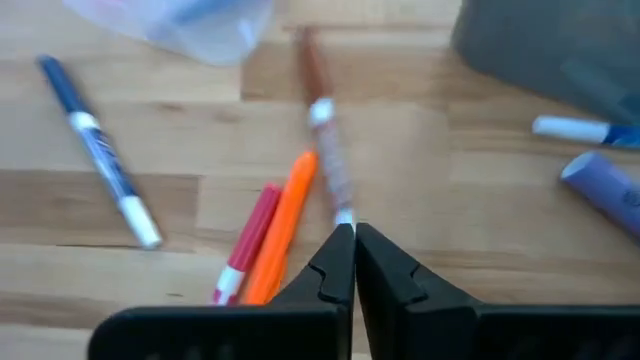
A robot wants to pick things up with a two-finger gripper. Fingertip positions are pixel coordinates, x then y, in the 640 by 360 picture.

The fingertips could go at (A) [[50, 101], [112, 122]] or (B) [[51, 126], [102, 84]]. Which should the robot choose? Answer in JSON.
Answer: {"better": "B", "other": "slips"}

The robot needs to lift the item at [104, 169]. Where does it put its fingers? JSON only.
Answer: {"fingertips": [[83, 193], [147, 150]]}

